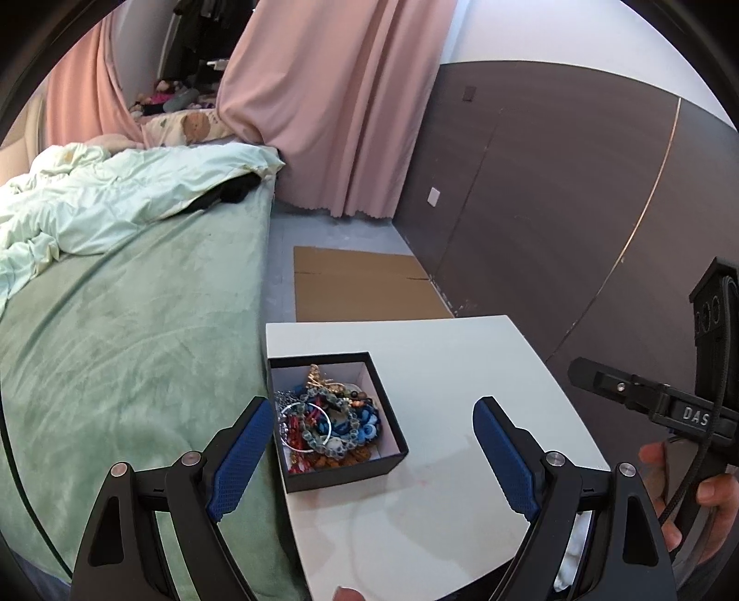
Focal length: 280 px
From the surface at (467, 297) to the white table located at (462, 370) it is 83 cm.
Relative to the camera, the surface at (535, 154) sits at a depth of 73 cm.
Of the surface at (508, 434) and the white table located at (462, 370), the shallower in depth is the surface at (508, 434).
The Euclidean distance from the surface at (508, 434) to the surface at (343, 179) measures 164 cm.
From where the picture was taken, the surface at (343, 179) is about 147 cm away.
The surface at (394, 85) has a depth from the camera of 115 cm.
